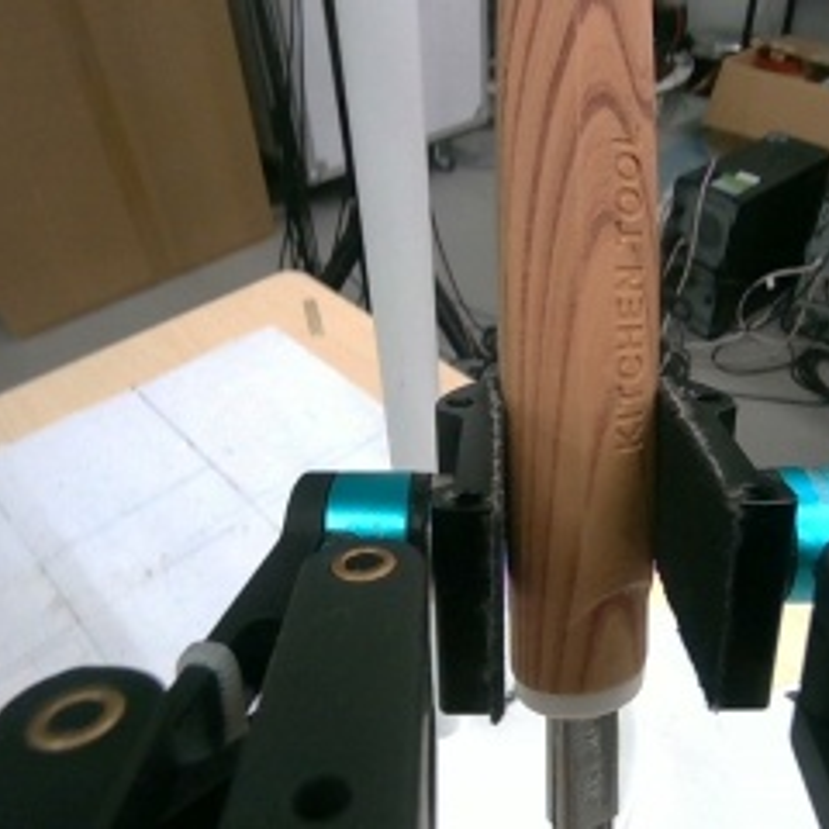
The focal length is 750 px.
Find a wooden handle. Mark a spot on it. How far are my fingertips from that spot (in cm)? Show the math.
Where the fingertips would meet: at (559, 471), depth ≈ 11.2 cm
Wooden handle: at (578, 143), depth ≈ 9.2 cm
Forward = object depth - fingertip depth = 9.2 - 11.2 = -2.0 cm
Right of the fingertips ≈ 0.1 cm
Down from the fingertips ≈ -4.2 cm
Total distance = √(forward² + right² + down²) = √((-2.0)² + 0.1² + (-4.2)²) = 4.7 cm
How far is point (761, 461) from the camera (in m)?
1.46
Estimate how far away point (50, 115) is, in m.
1.55
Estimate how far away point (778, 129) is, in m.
2.37
